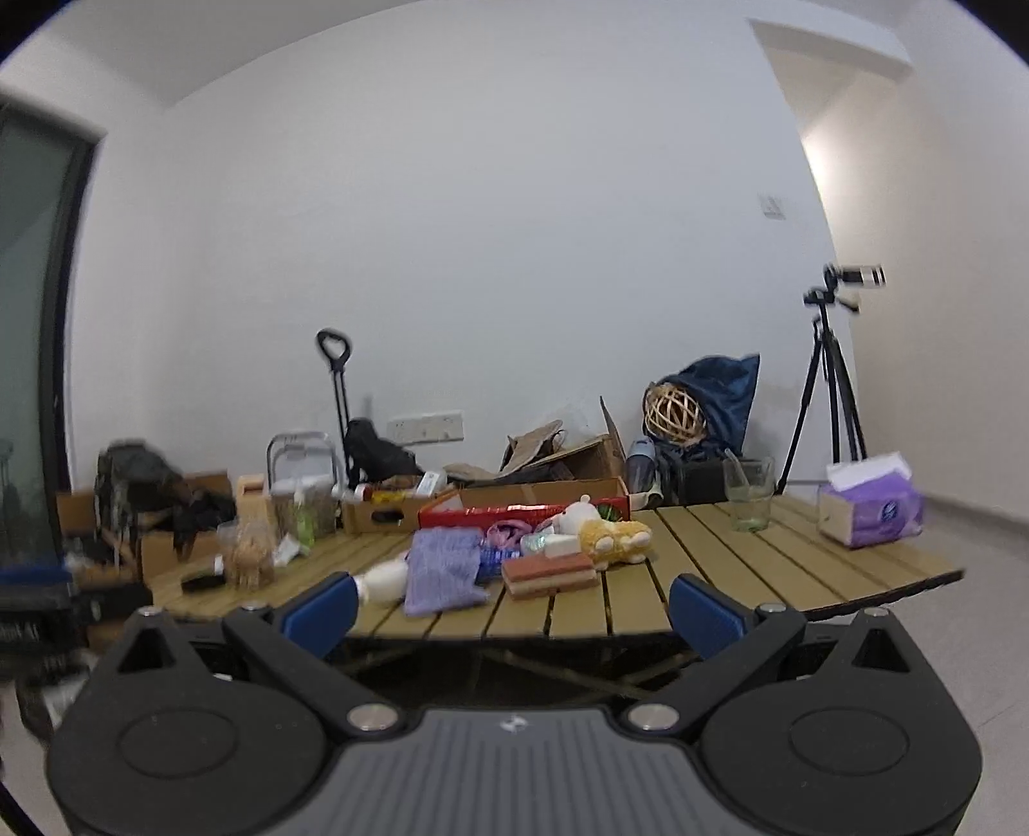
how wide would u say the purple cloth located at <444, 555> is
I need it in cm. 8.3cm
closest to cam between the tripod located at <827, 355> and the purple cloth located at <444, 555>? the purple cloth
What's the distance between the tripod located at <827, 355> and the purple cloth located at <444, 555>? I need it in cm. 115.1cm
